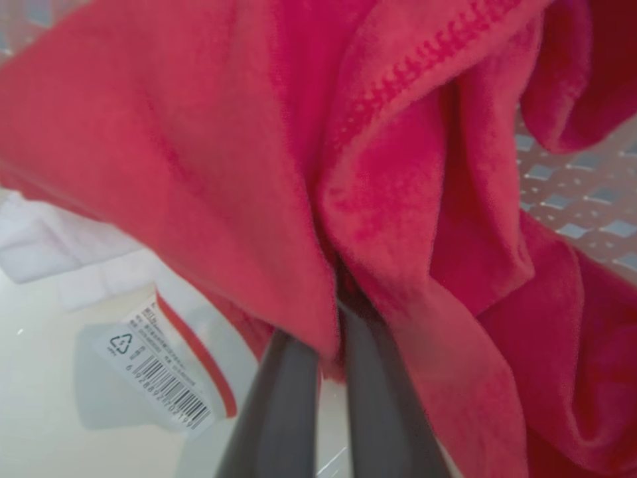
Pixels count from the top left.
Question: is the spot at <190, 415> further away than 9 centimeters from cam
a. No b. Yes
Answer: b. Yes

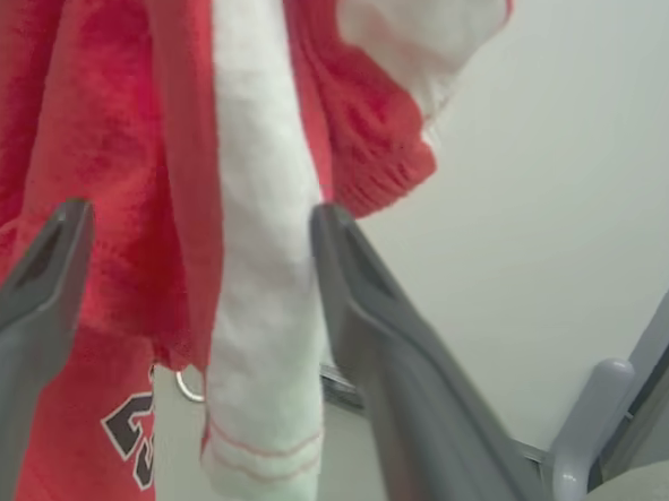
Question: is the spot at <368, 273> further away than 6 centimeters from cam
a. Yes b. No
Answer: a. Yes

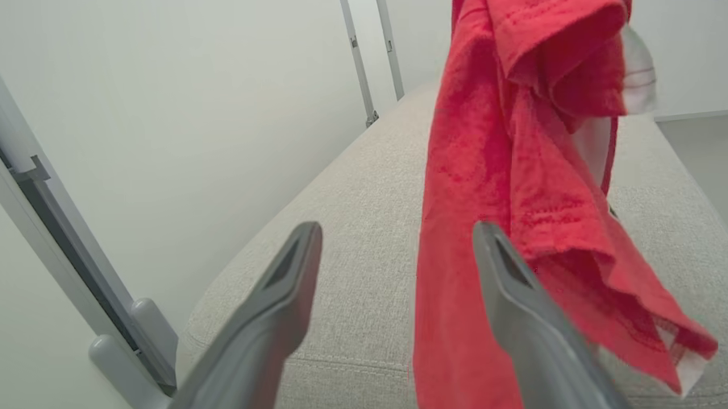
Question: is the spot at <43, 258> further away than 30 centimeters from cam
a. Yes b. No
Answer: a. Yes

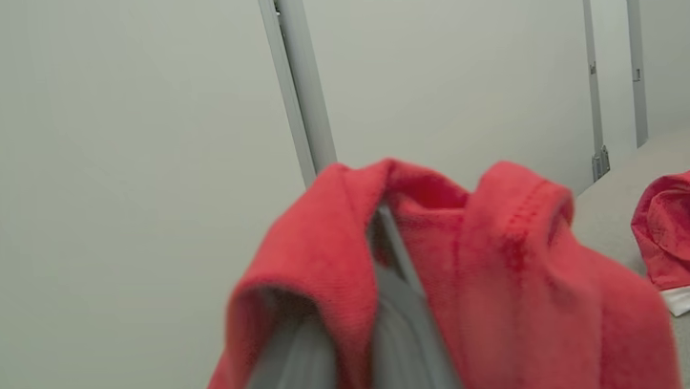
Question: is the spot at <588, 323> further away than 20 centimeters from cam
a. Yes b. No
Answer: b. No

